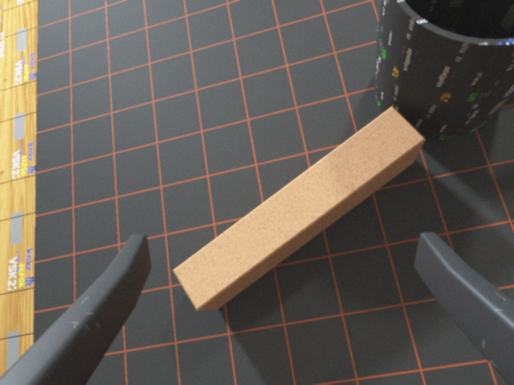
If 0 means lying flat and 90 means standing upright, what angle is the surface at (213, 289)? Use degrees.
0

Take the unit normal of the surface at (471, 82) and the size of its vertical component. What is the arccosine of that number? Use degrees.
89

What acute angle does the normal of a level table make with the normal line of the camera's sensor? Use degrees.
20

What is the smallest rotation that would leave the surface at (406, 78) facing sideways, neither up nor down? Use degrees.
1

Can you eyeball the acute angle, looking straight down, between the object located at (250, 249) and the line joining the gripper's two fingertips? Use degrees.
35

